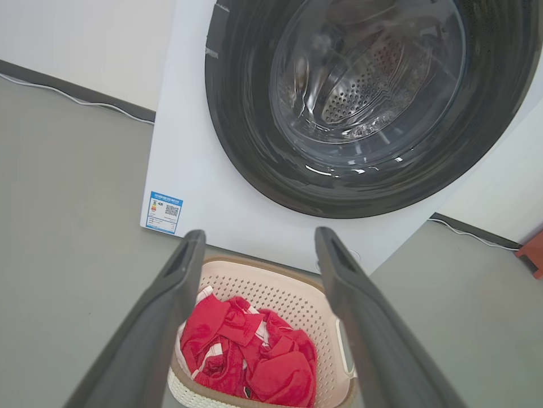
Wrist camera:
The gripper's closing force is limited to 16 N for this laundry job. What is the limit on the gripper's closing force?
The gripper's closing force is limited to 16 N.
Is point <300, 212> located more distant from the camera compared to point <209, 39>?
yes
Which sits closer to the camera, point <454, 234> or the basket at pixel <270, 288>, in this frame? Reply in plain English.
The nearer one is the basket at pixel <270, 288>.
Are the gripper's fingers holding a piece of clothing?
No, there is nothing held between the gripper's fingers.
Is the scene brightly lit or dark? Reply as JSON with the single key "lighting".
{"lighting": "bright"}
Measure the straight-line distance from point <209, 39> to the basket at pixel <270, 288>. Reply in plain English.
Around 17.8 in, point to point.
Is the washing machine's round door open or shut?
It looks shut.
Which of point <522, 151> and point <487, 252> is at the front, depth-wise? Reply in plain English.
Point <522, 151> is nearer the lens.
